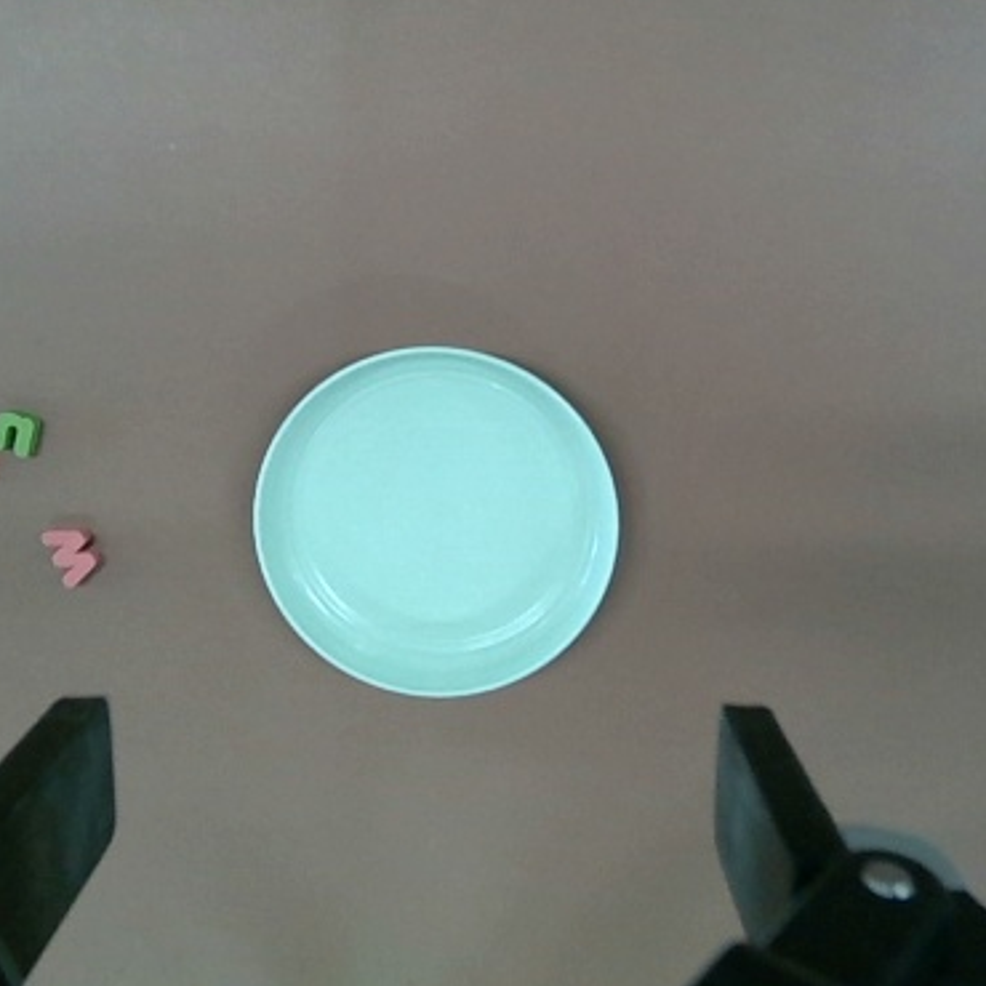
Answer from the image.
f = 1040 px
Figure out the distance from the fingertips to the round pale mint-green plate at (x=435, y=496). Report lengths in m. Just the number.
0.415
